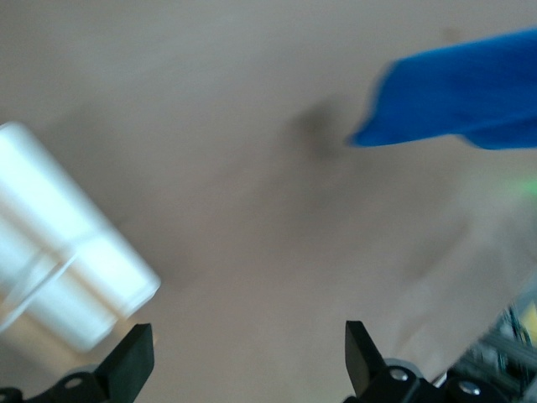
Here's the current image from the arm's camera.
To be aimed dead at the plush bright blue cloth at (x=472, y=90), I should move in my camera view up.
With respect to the gripper tips, the lateral displacement of the plush bright blue cloth is twenty-two centimetres right.
